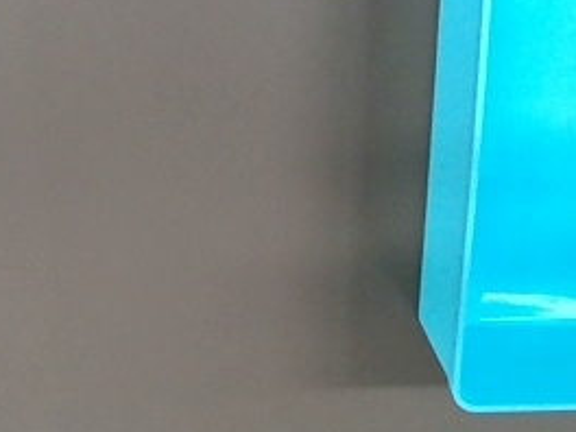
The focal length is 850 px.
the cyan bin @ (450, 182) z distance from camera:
18.9 inches.
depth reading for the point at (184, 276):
20.4 inches.
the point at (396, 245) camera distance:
21.0 inches.
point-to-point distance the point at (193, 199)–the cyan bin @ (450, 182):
5.8 inches.
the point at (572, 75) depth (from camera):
20.4 inches.
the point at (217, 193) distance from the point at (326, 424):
6.7 inches.
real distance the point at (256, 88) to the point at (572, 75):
7.3 inches.
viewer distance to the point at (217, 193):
19.9 inches.
